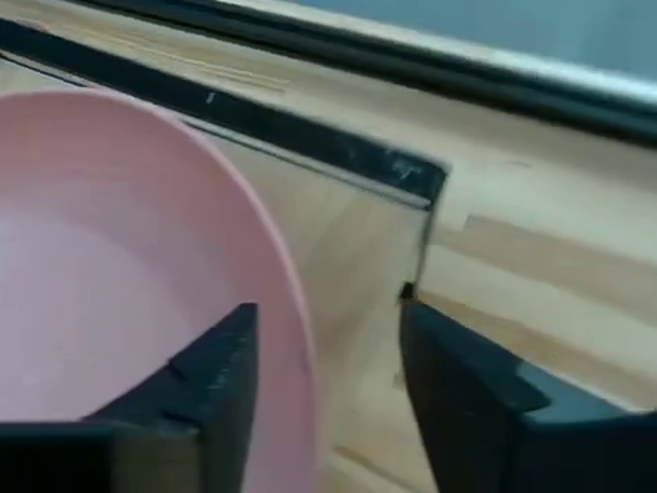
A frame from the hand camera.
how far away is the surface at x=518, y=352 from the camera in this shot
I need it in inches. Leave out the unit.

10.8

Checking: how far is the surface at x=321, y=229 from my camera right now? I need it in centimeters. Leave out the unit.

15.4

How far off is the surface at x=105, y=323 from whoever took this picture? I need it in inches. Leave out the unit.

5.9

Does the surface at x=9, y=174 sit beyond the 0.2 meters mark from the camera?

no

